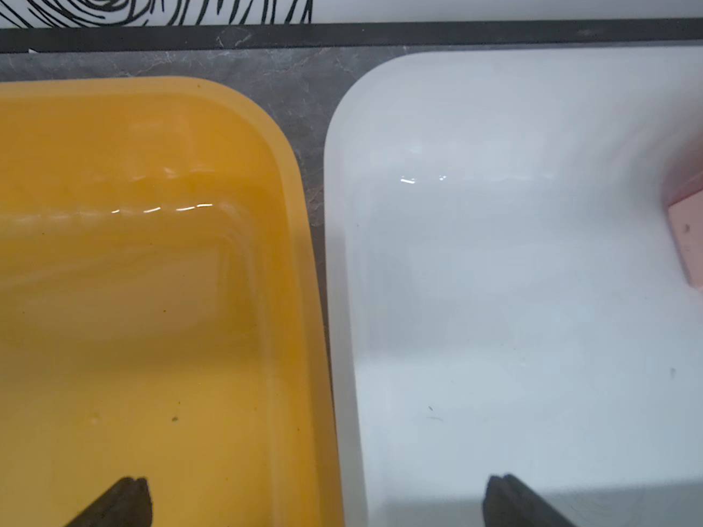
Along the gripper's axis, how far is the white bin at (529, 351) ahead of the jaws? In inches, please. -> 3.9 inches.
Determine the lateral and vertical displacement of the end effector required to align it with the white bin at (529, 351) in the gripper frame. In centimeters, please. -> Right: 11.8 centimeters and down: 3.2 centimeters.
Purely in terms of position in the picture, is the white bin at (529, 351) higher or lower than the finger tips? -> Higher.
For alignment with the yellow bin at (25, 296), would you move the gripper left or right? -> Left.
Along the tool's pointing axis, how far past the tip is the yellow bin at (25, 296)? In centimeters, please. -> 10.6 centimeters.
